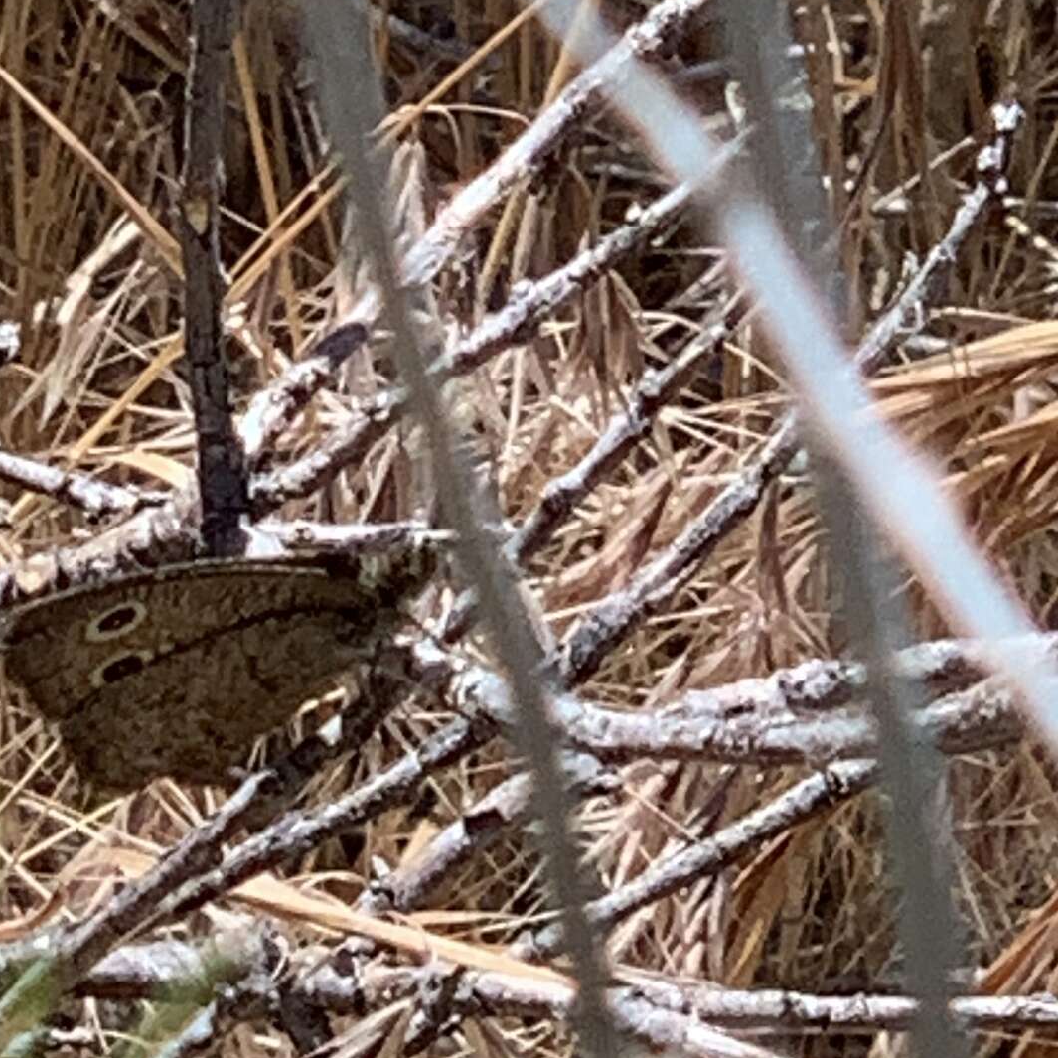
- What length does the butterfly have? Report lengths in cm.
= 2.9
